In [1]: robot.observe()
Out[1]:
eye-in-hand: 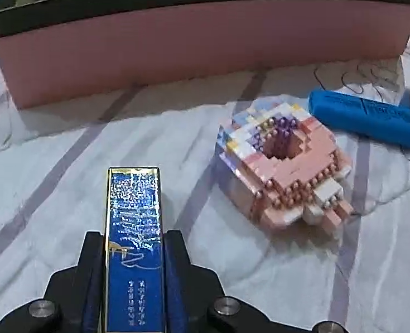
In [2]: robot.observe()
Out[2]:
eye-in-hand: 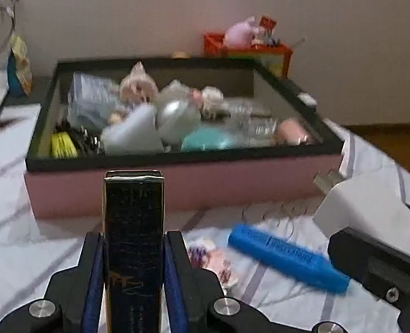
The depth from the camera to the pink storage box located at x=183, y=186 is 0.273 metres.
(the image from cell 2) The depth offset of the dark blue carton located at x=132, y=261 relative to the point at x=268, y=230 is -0.173 metres.
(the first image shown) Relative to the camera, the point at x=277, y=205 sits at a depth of 0.123 metres.
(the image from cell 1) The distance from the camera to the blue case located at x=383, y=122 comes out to 0.164 metres.
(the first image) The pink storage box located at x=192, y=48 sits 0.172 metres from the camera.
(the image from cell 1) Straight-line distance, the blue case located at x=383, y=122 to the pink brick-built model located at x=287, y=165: 0.079 metres.
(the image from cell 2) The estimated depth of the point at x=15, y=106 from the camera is 1.030 metres.
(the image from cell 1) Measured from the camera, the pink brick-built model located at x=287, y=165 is 0.126 metres away.
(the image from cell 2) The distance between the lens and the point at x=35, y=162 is 0.229 metres.
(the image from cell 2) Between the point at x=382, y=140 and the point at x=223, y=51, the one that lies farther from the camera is the point at x=382, y=140.
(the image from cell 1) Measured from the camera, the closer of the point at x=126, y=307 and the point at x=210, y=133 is the point at x=126, y=307.
